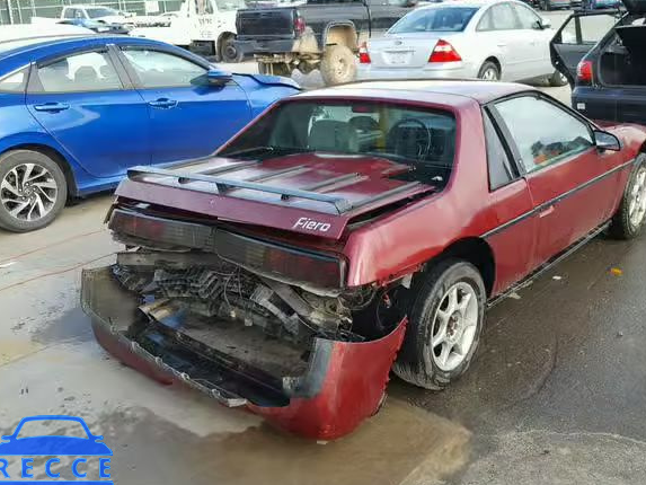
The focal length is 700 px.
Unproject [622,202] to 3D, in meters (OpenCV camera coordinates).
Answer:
(2.27, -0.30, 5.29)

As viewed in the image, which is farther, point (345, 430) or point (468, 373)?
point (468, 373)

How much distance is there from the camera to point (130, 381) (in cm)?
376

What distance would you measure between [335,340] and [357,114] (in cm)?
168

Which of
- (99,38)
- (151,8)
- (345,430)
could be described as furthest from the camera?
(151,8)

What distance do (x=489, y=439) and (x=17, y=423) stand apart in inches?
88.0

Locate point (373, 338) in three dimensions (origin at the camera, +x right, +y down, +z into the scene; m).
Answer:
(0.23, 0.44, 3.17)

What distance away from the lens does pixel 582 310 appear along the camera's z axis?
4417mm

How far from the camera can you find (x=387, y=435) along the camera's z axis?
3211 mm

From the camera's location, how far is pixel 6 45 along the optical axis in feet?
22.2

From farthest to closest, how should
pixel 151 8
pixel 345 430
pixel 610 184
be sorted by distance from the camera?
pixel 151 8
pixel 610 184
pixel 345 430

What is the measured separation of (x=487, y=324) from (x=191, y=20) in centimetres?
1950

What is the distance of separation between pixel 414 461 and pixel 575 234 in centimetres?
223

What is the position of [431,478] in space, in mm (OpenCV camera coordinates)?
(450, 981, 2913)

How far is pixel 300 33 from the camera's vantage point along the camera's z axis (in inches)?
549

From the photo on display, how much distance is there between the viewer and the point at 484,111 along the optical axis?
3.86 m

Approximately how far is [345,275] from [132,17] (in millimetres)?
32668

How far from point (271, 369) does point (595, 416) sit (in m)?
1.55

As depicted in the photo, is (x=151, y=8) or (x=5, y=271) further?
(x=151, y=8)

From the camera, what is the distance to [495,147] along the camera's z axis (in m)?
3.82

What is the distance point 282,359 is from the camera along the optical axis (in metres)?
3.30

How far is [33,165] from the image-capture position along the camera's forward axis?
6171 mm

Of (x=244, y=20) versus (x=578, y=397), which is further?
(x=244, y=20)
